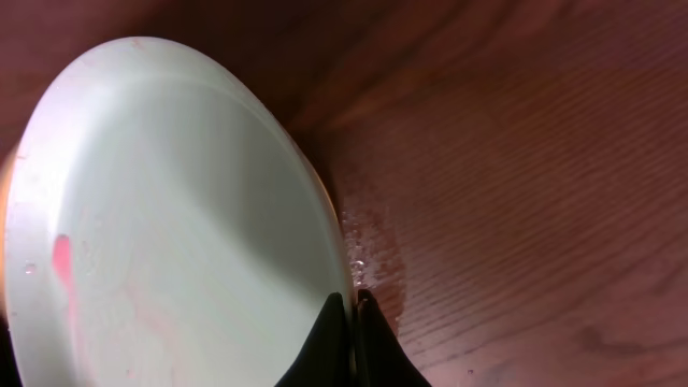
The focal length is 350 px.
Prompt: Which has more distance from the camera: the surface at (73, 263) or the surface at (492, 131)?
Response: The surface at (492, 131)

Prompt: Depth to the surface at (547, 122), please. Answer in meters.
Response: 0.195 m

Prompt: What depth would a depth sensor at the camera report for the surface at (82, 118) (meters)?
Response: 0.136 m

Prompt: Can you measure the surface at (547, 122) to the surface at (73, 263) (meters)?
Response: 0.249 m

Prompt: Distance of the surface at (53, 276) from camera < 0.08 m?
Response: No

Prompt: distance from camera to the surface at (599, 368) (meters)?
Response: 0.218 m

